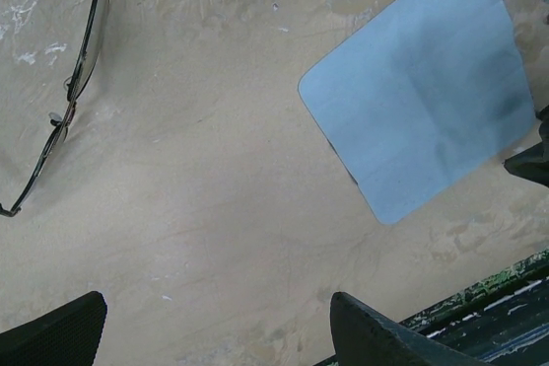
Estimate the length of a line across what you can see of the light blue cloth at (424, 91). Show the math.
Real size ≈ 13.5 cm
Edges: (337, 151), (512, 31)
Size in the image = √((512 − 337)² + (151 − 31)²) = 212 px
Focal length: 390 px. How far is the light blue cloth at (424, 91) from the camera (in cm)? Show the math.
Distance from the camera = focal length × real size / size in the image = 390 × 13.5 / 212 = 24.8 cm
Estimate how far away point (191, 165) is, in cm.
26.0
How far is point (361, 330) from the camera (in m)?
0.113
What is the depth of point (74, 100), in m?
0.186
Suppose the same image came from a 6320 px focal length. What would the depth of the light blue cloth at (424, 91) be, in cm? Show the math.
Distance from the camera = focal length × real size / size in the image = 6320 × 13.5 / 212 = 402.5 cm
